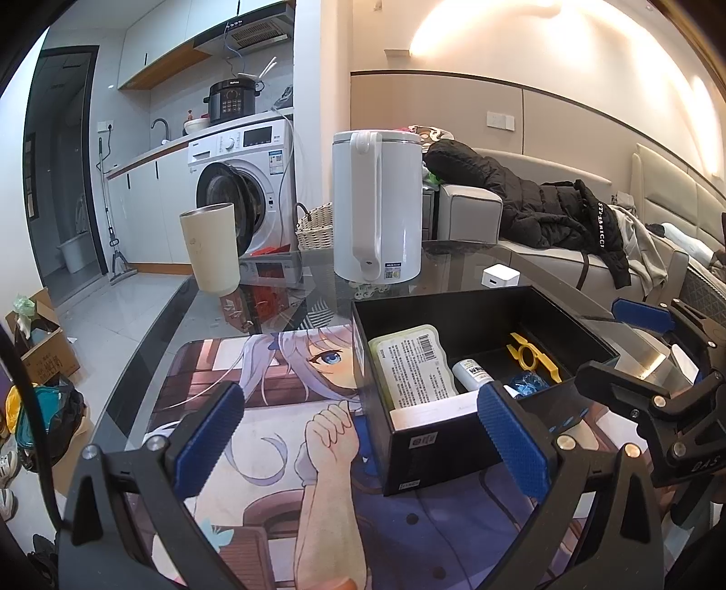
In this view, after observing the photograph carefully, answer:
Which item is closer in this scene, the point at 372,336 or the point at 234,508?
the point at 234,508

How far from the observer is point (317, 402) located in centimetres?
21.1

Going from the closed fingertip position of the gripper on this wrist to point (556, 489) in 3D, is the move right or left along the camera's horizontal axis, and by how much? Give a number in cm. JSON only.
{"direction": "right", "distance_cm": 4.9}

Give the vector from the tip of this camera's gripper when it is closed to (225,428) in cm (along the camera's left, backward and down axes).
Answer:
(5.0, 4.5, 1.2)

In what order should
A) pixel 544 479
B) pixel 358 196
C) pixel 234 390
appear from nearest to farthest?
pixel 544 479 < pixel 234 390 < pixel 358 196

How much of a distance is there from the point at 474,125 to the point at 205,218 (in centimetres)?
155.5

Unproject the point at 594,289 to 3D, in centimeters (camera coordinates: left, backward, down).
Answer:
(-92.7, -82.5, -4.8)

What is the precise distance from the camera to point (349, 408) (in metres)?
0.206

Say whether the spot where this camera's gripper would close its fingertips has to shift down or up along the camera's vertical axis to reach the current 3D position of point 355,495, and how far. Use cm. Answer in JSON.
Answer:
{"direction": "down", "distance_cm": 8.4}

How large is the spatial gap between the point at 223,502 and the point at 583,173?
6.378 ft

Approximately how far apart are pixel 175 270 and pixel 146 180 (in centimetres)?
67.8

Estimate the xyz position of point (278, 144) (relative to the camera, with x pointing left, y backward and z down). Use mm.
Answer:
(359, -1026, -678)

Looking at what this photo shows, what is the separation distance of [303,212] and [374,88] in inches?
37.12

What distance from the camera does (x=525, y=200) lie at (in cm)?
99.3

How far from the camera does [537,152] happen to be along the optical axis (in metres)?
1.233

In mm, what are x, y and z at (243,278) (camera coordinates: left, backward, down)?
(196, -434, -39)

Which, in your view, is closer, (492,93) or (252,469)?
(252,469)

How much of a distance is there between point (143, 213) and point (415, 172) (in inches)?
78.15

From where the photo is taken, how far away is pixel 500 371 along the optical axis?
232mm

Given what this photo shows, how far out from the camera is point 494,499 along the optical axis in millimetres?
128

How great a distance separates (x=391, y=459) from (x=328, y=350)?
0.164 m

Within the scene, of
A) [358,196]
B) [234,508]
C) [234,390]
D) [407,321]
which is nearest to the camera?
[234,390]

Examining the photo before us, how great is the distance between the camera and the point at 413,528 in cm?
11.9

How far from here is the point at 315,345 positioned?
0.914 feet

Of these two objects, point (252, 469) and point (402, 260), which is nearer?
point (252, 469)

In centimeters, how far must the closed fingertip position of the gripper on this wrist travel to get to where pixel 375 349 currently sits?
4.8

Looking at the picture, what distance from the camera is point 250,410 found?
19.9cm
